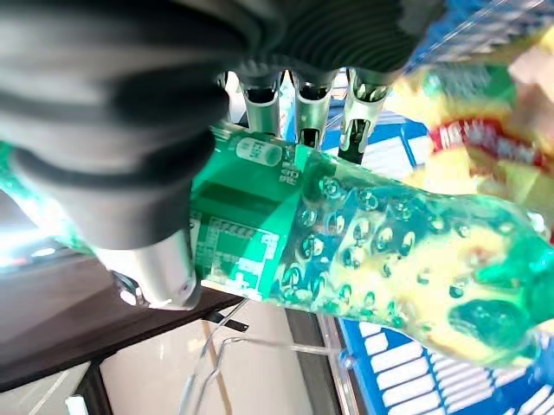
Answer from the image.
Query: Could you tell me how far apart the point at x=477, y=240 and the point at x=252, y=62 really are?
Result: ~0.102 m
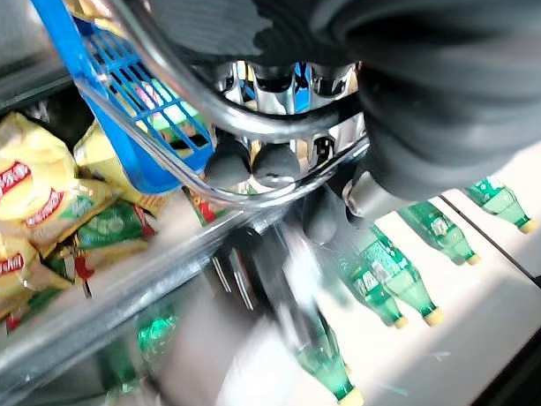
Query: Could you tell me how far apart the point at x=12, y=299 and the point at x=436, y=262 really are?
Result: ~0.747 m
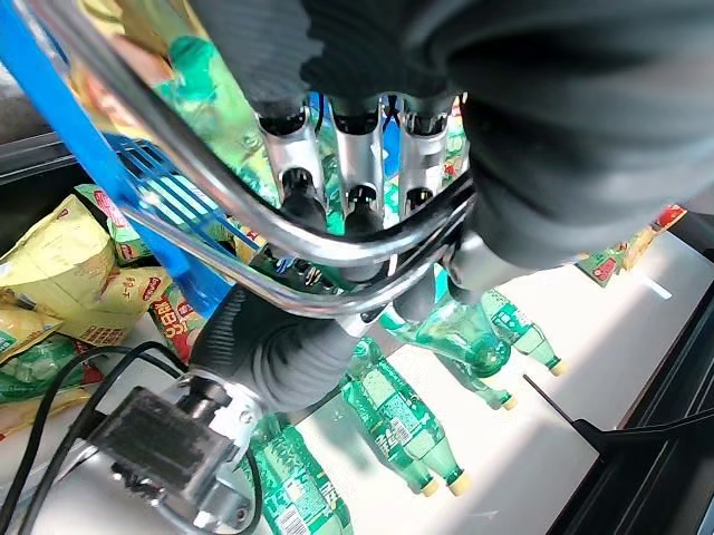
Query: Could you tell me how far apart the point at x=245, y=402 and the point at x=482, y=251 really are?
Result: ~0.159 m
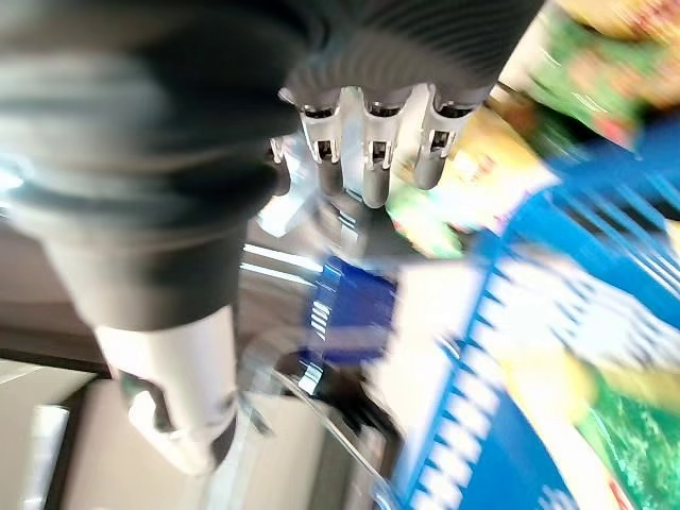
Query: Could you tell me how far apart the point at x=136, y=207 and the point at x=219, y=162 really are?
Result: ~0.015 m
